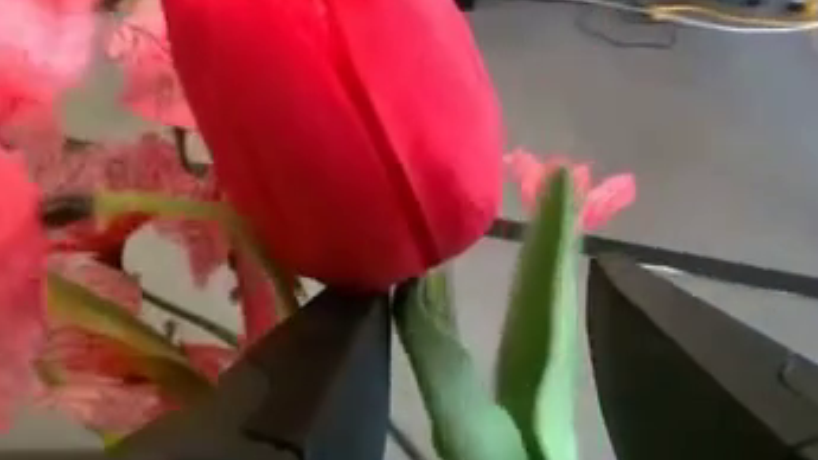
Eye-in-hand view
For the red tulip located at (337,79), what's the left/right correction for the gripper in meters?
Left 0.019 m
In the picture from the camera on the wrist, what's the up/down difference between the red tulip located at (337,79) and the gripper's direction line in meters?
Up 0.033 m
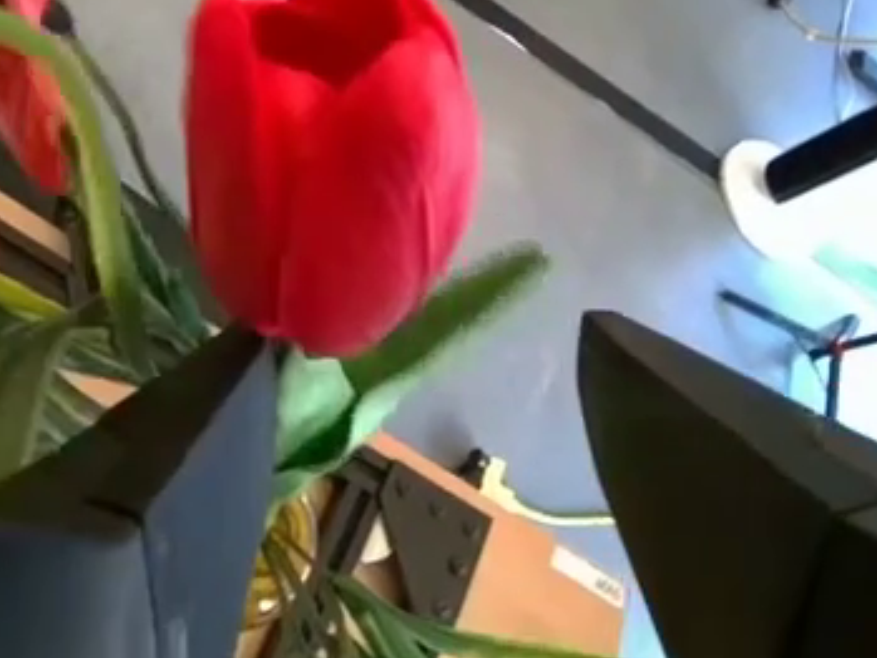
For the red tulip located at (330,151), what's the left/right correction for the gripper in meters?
Left 0.012 m
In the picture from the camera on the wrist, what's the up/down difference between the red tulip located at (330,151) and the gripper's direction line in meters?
Up 0.030 m
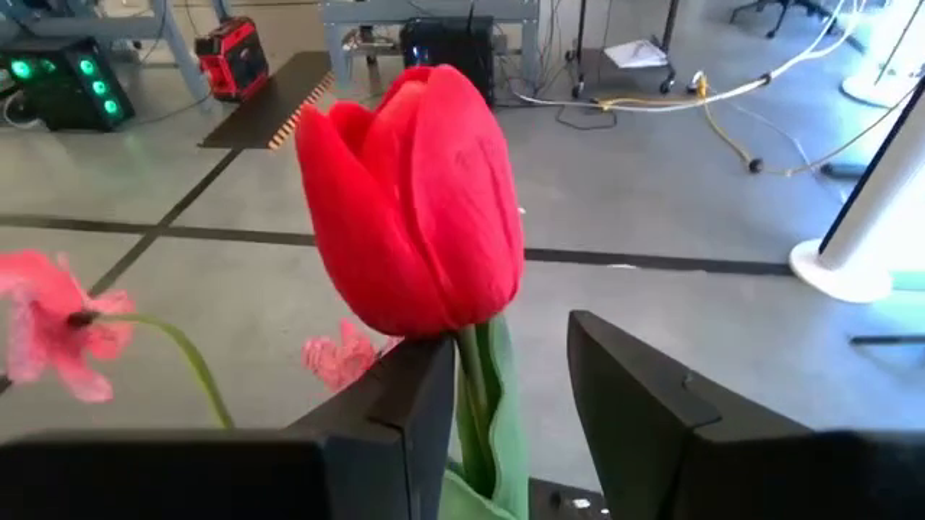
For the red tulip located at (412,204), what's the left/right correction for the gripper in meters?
Left 0.019 m
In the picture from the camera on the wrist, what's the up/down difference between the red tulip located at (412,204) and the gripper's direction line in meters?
Up 0.035 m
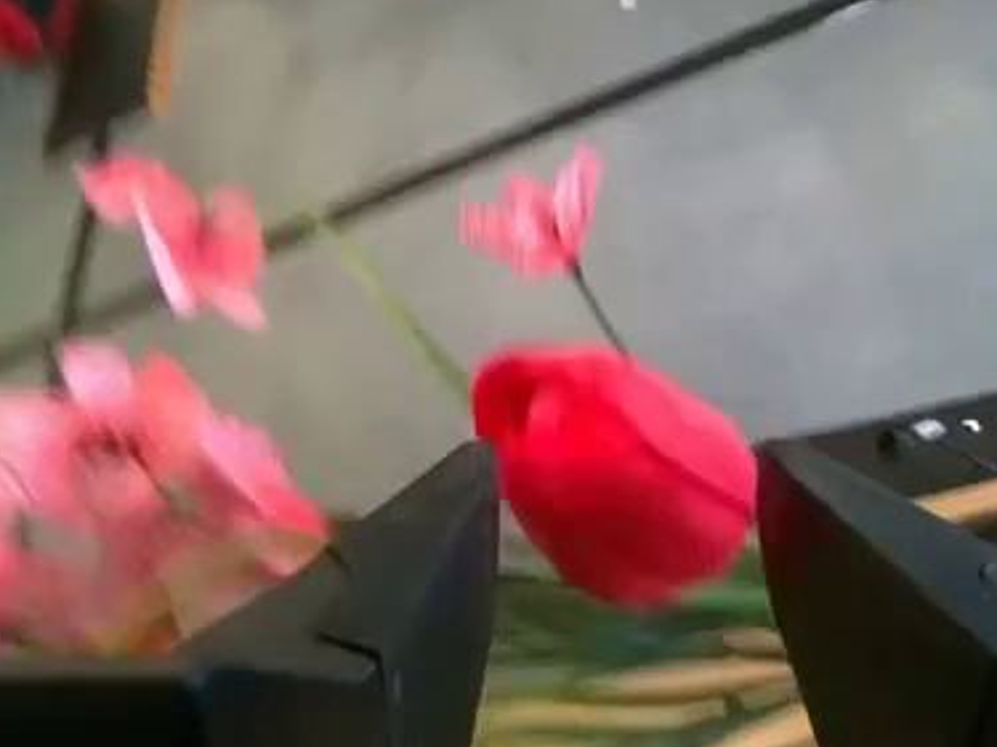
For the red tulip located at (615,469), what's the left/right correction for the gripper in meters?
Left 0.002 m
